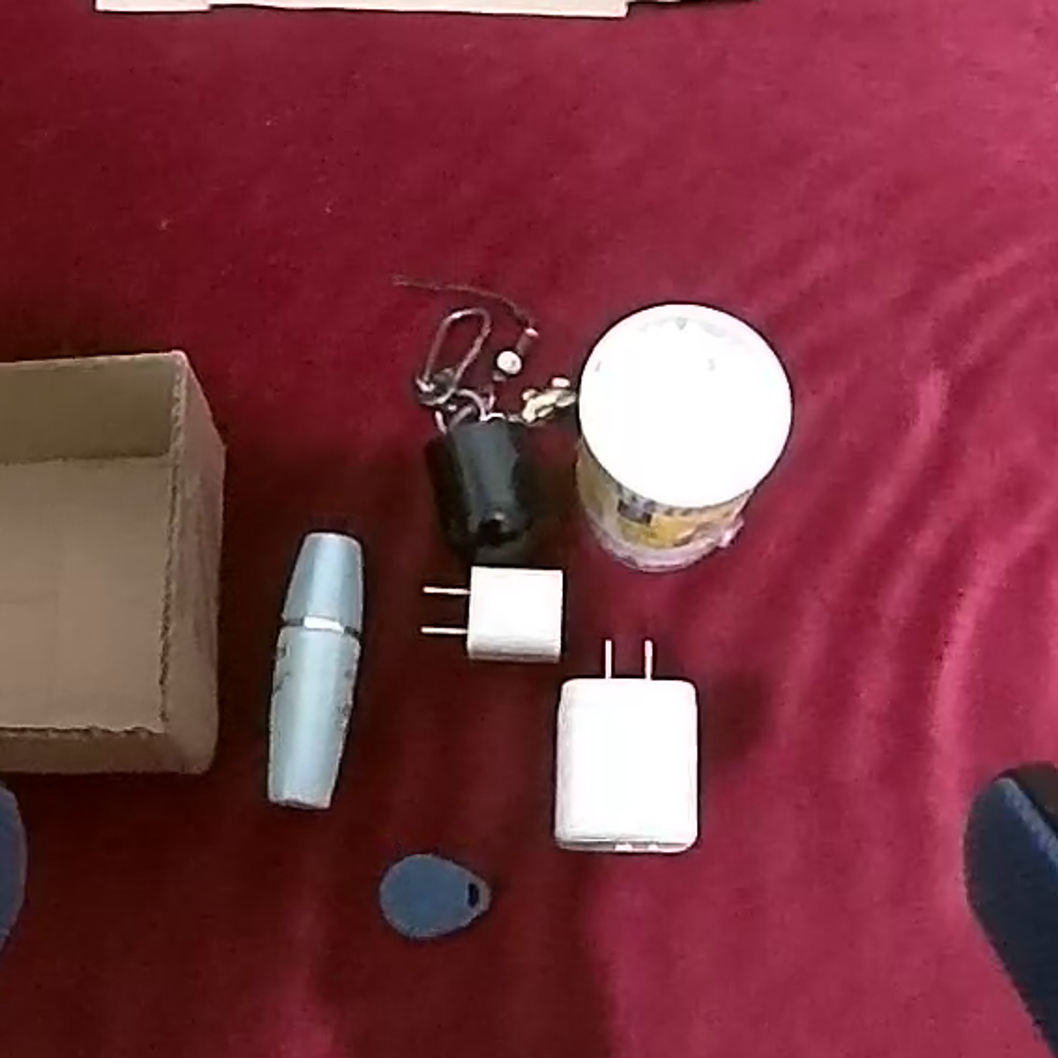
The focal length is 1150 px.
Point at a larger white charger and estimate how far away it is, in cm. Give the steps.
Pixel: (627, 757)
Opposite edges: (627, 677), (627, 851)
Span in pixels = 851 - 677 = 174 px
Real span ≈ 5.4 cm
Depth = focal length * real span / span in pixels = 1150 * 5.4 / 174 = 35.7 cm
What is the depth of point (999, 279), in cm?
43.9
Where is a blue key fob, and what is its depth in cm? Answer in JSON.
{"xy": [430, 901], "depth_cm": 33.8}
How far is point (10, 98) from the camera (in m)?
0.477
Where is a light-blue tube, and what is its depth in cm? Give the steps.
Pixel: (316, 670)
Opposite edges: (297, 809), (333, 533)
Span in pixels = sqrt((333 - 297)^2 + (809 - 533)^2) = 278 px
Real span ≈ 9.0 cm
Depth = focal length * real span / span in pixels = 1150 * 9.0 / 278 = 37.2 cm
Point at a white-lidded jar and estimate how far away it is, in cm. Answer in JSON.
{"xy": [683, 436], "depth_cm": 32.7}
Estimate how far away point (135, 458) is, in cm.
40.0
